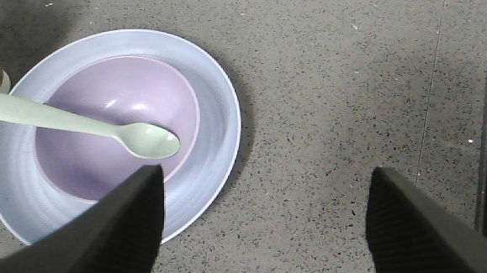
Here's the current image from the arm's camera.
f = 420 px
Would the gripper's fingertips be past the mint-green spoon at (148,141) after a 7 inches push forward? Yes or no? No.
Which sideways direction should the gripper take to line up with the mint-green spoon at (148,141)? Left.
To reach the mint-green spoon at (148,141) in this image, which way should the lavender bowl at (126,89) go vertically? Down.
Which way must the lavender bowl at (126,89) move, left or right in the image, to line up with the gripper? Right.
